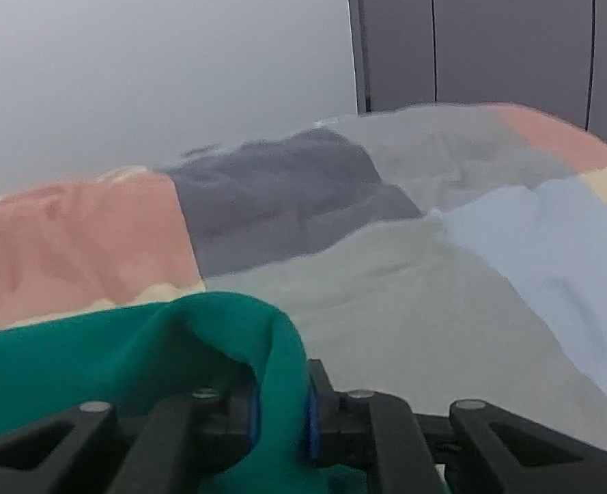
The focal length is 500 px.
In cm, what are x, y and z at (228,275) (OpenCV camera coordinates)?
(-4.4, 1.7, 29.6)

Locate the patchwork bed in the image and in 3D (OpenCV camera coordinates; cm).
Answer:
[405,272], at (5.8, 1.4, 28.5)

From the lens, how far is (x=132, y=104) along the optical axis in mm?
1287

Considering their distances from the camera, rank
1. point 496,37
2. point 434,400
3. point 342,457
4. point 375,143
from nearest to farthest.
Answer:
point 342,457, point 434,400, point 375,143, point 496,37

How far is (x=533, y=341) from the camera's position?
0.229 m

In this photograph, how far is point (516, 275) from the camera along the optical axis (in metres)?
0.272

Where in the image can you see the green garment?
[9, 375]

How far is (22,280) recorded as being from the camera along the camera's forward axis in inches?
11.51

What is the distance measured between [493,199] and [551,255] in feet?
0.229

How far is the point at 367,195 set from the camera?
1.166 ft

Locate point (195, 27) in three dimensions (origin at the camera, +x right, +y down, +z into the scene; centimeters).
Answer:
(-28.5, -59.4, 126.6)

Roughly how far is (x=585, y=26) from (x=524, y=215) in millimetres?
714

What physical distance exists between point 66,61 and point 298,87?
673mm

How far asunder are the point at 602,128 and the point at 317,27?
0.886 m

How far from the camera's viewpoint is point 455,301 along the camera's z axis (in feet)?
0.856

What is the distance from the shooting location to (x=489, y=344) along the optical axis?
232mm

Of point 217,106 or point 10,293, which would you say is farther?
point 217,106

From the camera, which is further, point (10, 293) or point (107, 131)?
point (107, 131)

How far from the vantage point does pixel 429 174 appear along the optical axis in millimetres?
373
